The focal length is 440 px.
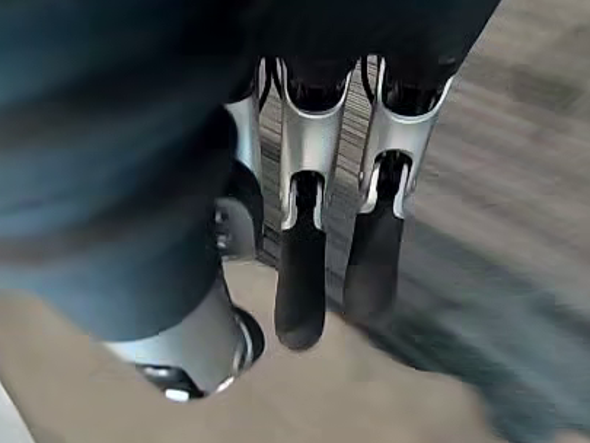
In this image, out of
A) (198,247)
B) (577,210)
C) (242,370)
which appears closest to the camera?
(198,247)

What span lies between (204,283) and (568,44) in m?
0.58

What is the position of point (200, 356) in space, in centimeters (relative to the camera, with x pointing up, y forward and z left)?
(-2.8, 8.6, 1.9)

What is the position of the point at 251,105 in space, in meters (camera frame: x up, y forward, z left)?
(0.028, 0.114, 0.011)

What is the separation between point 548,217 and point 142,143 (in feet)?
1.86

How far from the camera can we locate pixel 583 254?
510 millimetres

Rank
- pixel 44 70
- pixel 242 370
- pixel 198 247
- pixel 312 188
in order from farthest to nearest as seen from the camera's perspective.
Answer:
pixel 312 188 → pixel 242 370 → pixel 198 247 → pixel 44 70

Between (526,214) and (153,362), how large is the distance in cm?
55.2

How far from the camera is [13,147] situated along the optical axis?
0.159 feet

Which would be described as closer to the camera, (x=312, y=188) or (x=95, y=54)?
(x=95, y=54)

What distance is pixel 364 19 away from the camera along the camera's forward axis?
0.07m

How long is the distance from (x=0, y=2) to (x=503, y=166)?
0.59 metres

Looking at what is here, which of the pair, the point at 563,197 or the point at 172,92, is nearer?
the point at 172,92

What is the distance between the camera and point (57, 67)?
0.05m

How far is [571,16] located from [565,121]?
0.359 feet

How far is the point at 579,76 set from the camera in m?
0.52

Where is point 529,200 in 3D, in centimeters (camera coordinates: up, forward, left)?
(2.2, 54.5, -27.3)

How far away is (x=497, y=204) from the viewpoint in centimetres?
56.3

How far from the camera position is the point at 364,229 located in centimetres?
14.5

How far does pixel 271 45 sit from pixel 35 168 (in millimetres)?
42

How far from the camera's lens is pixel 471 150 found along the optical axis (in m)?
0.58

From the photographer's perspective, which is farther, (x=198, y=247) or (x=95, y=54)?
(x=198, y=247)

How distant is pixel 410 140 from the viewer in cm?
12.8
